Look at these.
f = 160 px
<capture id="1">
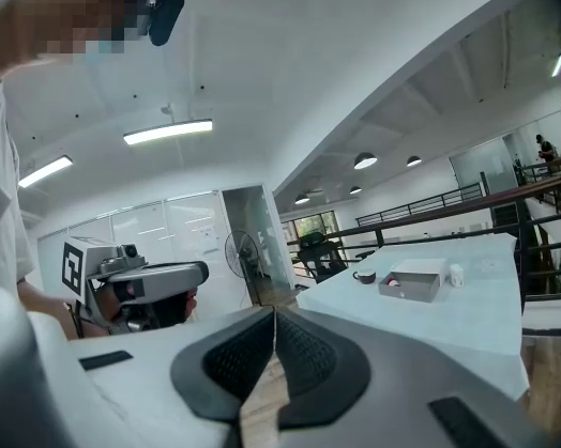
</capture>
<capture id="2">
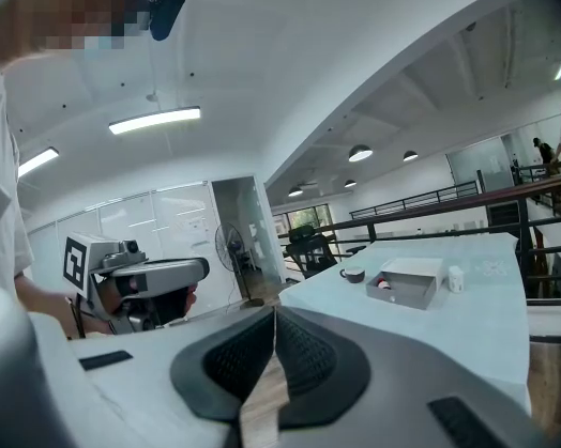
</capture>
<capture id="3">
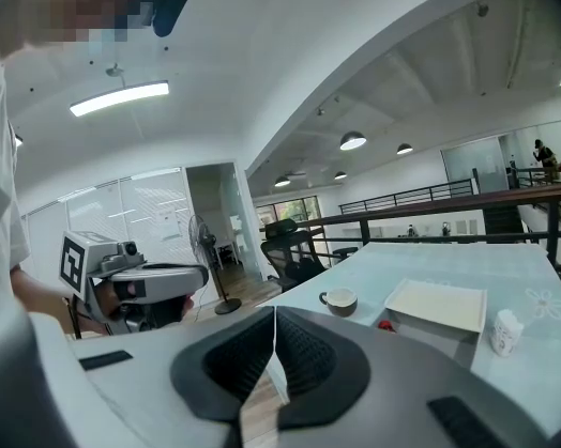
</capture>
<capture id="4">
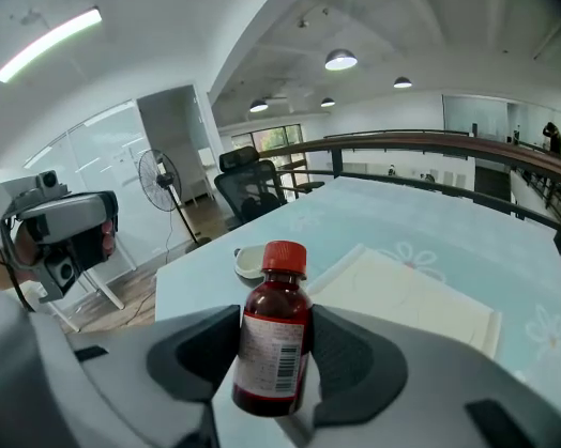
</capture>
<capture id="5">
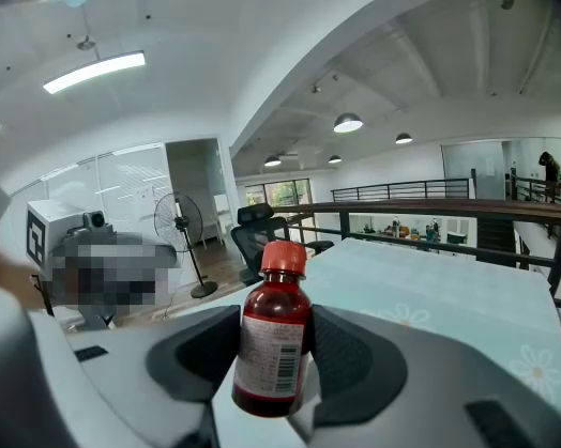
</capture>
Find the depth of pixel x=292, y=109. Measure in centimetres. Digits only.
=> 380
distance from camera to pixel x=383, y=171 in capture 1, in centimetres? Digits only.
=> 606
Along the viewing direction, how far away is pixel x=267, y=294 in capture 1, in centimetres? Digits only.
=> 340
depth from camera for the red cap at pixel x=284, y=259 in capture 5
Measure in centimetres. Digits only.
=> 10
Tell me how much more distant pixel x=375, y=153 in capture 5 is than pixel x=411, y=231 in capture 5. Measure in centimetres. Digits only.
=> 101
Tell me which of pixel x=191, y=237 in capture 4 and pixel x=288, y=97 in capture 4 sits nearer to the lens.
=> pixel x=191, y=237 in capture 4
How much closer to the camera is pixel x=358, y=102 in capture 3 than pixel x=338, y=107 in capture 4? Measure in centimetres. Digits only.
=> 247
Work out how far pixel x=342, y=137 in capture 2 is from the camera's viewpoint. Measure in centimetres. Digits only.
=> 475
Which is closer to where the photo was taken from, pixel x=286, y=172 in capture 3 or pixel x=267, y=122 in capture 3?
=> pixel x=267, y=122 in capture 3
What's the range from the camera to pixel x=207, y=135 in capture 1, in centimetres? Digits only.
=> 301
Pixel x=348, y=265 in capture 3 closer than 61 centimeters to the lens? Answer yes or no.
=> no
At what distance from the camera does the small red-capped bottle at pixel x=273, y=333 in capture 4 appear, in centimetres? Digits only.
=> 8
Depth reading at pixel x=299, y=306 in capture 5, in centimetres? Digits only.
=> 9
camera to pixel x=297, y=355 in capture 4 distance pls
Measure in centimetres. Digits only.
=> 8
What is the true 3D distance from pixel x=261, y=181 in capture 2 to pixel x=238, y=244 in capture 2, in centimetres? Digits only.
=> 153
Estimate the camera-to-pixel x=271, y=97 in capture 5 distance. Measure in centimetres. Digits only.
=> 143
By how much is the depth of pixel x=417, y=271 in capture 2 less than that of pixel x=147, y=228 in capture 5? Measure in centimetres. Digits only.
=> 151
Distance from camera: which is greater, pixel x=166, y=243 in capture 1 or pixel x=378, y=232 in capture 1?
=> pixel x=166, y=243 in capture 1
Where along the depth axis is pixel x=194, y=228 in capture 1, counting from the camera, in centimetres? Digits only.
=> 275
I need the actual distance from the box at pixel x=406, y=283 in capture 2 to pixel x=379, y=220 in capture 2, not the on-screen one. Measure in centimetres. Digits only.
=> 101
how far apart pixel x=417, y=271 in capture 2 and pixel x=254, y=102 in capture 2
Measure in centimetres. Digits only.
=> 356
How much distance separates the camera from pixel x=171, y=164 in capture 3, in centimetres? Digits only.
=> 232
